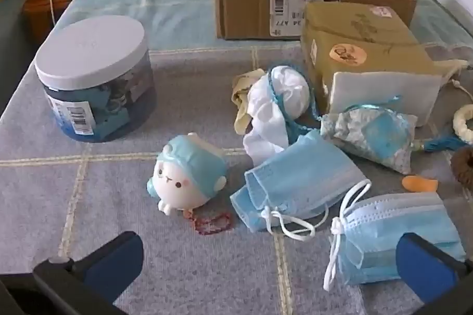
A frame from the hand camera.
If this photo were rotated 180 degrees, would the paper-wrapped tissue pack end up to the right or left of the blue tassel?
Answer:
Right.
If the blue tassel were slid straight toward the white lid, would it move left or right across the image?
Answer:
Left.
For a vector drawn from the white lid to the paper-wrapped tissue pack in image coordinates, does its horizontal component point right or left?
Answer:
Right.
